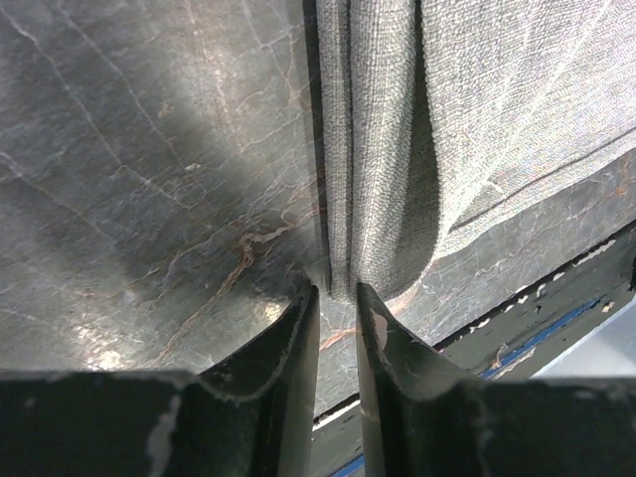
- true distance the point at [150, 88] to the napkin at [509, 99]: 10.6 centimeters.
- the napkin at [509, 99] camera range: 13.4 centimeters.
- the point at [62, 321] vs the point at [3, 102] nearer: The point at [3, 102].
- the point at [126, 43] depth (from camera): 8.6 centimeters.
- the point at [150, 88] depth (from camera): 9.2 centimeters.
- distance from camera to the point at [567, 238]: 24.3 centimeters.
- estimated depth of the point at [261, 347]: 9.2 centimeters.
